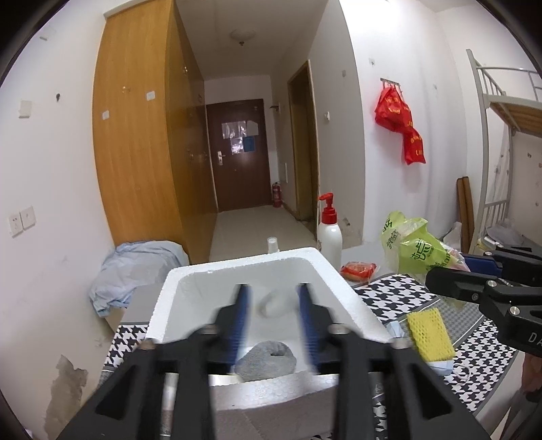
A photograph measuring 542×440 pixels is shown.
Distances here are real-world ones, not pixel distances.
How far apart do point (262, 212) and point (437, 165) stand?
9.252 feet

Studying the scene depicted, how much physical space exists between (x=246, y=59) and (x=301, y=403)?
3.590 metres

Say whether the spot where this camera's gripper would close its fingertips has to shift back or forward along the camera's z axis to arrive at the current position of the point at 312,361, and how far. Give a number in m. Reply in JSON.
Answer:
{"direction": "back", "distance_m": 0.060}

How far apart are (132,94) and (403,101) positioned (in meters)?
1.968

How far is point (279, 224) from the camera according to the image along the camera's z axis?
300.9 cm

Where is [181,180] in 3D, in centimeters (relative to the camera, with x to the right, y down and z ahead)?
(-67.4, -40.7, 139.4)

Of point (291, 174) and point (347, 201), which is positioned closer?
point (347, 201)

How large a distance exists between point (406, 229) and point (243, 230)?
2825mm

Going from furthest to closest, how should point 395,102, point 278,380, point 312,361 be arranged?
1. point 395,102
2. point 278,380
3. point 312,361

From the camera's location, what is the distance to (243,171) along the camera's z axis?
3689mm

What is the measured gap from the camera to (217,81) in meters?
2.948

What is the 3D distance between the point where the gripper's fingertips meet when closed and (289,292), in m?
0.129

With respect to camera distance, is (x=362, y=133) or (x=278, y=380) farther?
(x=362, y=133)

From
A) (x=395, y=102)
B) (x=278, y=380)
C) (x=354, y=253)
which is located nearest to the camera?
(x=278, y=380)

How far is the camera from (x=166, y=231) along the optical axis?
130.2 centimetres

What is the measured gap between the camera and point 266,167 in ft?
12.271

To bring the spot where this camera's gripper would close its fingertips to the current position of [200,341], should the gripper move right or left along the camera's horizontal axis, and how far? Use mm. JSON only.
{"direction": "left", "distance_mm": 28}

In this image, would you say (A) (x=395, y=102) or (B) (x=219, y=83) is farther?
(B) (x=219, y=83)

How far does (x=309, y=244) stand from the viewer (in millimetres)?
2330

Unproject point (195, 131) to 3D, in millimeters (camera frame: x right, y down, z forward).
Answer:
(-909, -1228, 2135)

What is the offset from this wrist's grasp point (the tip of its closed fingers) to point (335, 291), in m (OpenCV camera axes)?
(0.056, 0.014, 0.043)

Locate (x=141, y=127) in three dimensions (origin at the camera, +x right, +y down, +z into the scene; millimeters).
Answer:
(-840, -688, 1005)

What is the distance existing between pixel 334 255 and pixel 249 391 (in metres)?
0.300

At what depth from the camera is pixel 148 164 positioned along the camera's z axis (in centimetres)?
111.1

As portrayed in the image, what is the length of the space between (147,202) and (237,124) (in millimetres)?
2790

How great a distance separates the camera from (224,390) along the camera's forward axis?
9.3cm

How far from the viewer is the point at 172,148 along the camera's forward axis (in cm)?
118.2
